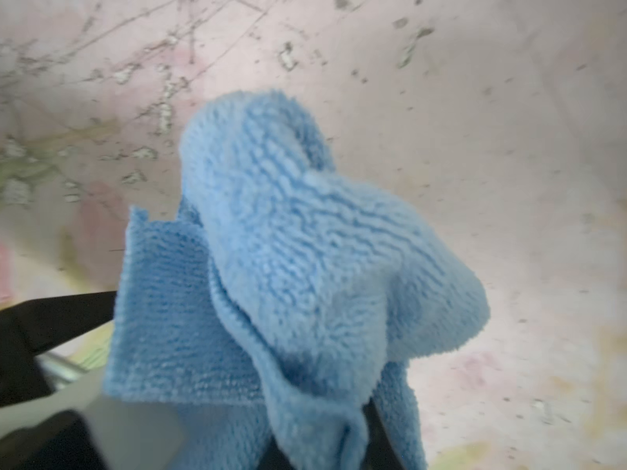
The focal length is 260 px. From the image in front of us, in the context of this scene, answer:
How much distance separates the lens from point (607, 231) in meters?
0.134

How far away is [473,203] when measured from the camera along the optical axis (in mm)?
144

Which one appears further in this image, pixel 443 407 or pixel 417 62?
pixel 443 407

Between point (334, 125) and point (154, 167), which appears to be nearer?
point (334, 125)

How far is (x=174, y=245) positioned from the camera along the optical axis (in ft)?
0.244

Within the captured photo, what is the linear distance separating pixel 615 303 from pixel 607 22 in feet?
0.441

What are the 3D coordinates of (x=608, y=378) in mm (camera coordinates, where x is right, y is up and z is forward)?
(176, -80, 151)

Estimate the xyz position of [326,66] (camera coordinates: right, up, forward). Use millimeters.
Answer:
(8, 87, 145)

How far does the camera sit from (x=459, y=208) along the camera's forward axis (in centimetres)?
14.6

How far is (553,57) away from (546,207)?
0.227ft

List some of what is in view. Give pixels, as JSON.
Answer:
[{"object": "bunched blue cloth", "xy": [298, 243]}]

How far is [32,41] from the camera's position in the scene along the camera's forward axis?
0.583 feet

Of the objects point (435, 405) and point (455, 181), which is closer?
point (455, 181)

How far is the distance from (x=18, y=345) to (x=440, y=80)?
0.233 meters

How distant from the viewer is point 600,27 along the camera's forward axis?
116 mm

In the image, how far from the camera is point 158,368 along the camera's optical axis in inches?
2.65

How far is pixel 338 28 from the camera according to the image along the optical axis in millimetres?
139

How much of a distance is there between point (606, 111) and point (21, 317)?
0.293m
